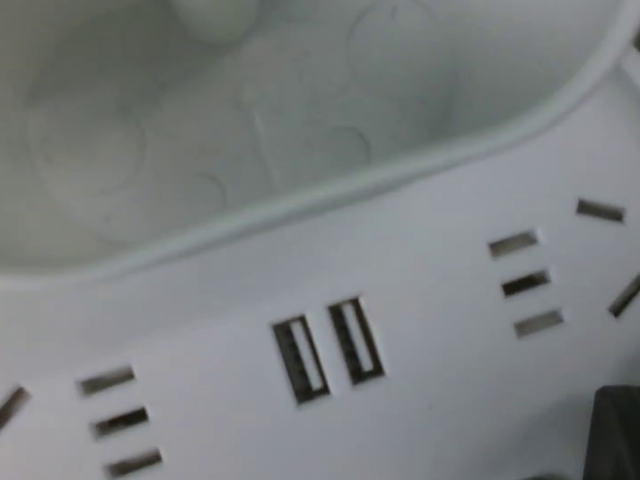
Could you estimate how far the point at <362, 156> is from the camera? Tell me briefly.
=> Looks like 4.7 in.
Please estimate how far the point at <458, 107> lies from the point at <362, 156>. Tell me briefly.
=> Just about 0.6 in.
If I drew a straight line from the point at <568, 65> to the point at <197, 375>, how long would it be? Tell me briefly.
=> Looks like 2.7 in.
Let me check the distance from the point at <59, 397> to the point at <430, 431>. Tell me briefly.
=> Looks like 2.1 in.
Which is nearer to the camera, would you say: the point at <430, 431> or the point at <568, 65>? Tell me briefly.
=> The point at <568, 65>, I think.
